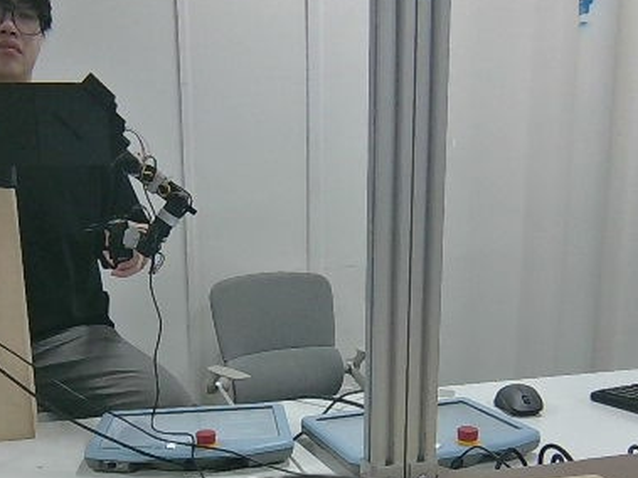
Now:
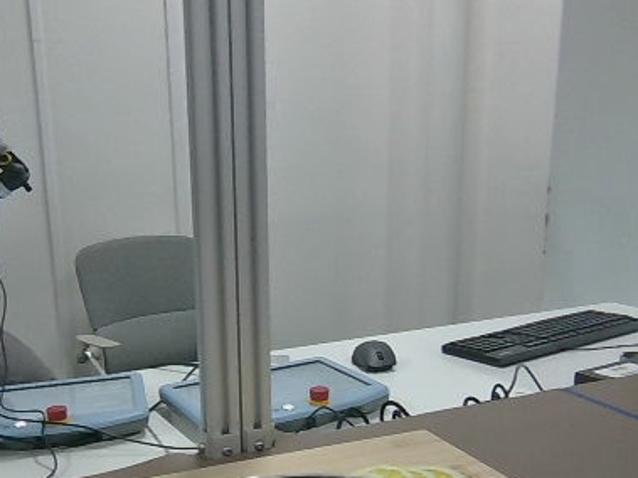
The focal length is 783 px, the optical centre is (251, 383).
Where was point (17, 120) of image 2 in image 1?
[164, 158]
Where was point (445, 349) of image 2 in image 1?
[594, 396]
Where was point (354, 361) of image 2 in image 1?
[497, 403]
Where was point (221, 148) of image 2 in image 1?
[405, 183]
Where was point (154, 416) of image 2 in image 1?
[297, 446]
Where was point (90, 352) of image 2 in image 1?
[220, 383]
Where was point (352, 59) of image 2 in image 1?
[493, 103]
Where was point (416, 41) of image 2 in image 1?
[561, 84]
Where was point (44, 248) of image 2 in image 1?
[181, 281]
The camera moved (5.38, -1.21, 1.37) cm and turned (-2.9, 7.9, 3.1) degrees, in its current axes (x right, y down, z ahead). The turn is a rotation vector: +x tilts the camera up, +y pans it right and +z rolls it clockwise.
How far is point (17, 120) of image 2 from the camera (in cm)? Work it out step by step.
Same point in image 1: (164, 158)
Lens distortion: small
Without the rotation = (164, 158) rotated by (2.9, -7.9, -3.1) degrees = (36, 116)
Disparity in x = 36 - 17 = 19 px
Pixels from centre = 36 - 251 = -215 px
Depth = (focal length * move right - pixels from centre * move ahead) / disparity = (783 * 5.38 - (-215) * 1.37) / 19 = (4212.54 - (-294.55)) / 19 = 4507.09 / 19 = 237.2 cm
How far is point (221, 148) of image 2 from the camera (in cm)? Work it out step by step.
Same point in image 1: (405, 183)
Lens distortion: small
Without the rotation = (405, 183) rotated by (2.9, -7.9, -3.1) degrees = (285, 139)
Disparity in x = 285 - 221 = 64 px
Pixels from centre = 285 - 251 = 34 px
Depth = (focal length * move right - pixels from centre * move ahead) / disparity = (783 * 5.38 - 34 * 1.37) / 64 = (4212.54 - 46.58) / 64 = 4165.96 / 64 = 65.1 cm
